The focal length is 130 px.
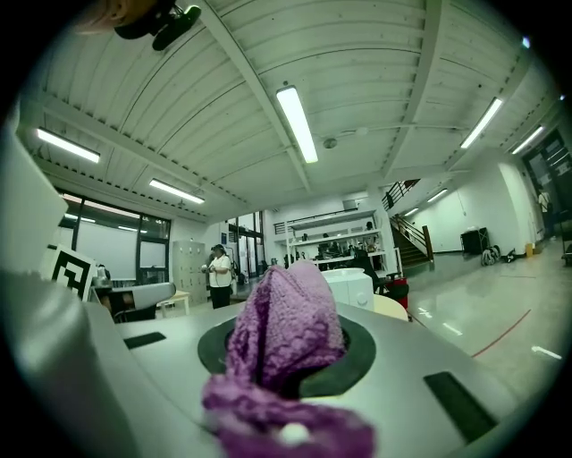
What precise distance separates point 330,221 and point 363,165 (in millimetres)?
1475

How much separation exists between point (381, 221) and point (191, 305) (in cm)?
513.9

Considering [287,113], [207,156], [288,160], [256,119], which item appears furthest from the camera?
[288,160]

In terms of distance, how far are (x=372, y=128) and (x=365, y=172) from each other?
142.7 cm

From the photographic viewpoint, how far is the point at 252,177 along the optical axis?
107.54 inches

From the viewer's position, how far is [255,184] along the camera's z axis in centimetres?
301.5

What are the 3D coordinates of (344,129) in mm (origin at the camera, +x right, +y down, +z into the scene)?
(837, -1551, 1684)

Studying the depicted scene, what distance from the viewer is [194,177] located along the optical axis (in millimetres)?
2225

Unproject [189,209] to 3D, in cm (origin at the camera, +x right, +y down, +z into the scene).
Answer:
(-317.7, -67.5, 369.8)

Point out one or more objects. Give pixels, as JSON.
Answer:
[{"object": "purple cloth", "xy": [285, 326]}]

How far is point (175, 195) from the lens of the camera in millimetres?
2775

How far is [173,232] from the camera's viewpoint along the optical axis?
10.782 ft

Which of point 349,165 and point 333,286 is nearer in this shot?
point 333,286

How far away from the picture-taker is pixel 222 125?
1415mm

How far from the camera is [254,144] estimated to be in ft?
6.087

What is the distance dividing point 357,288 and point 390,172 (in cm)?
328.5

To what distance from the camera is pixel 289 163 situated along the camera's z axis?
7.954 ft

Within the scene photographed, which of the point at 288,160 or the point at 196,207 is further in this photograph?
the point at 196,207
